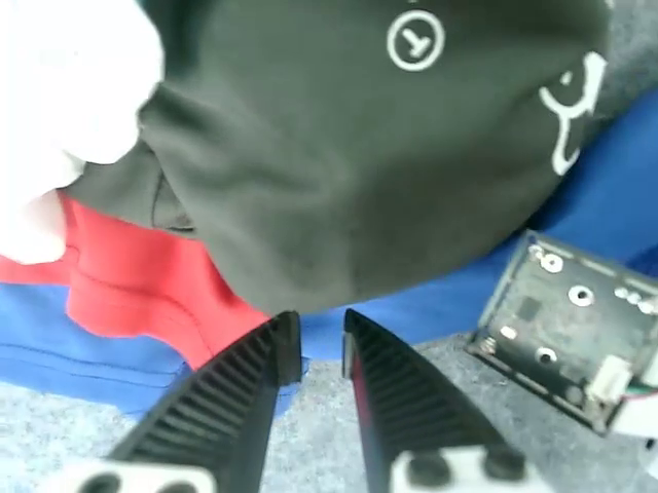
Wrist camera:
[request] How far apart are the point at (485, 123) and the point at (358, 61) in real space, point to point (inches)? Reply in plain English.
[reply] roughly 1.5in
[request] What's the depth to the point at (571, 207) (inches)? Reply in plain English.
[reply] The point at (571, 207) sits about 6.7in away.
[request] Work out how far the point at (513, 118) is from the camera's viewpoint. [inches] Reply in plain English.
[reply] Estimated at 5.0in.
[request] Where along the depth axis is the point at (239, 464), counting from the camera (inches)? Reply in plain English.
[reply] Somewhere near 3.2in.
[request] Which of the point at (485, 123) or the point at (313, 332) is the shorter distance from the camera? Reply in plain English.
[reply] That's the point at (485, 123).
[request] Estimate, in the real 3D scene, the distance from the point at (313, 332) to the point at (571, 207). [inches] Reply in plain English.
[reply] Looks like 4.4in.
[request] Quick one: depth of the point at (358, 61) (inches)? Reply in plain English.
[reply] It's about 4.6in away.
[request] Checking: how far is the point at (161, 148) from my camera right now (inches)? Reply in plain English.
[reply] Around 5.2in.
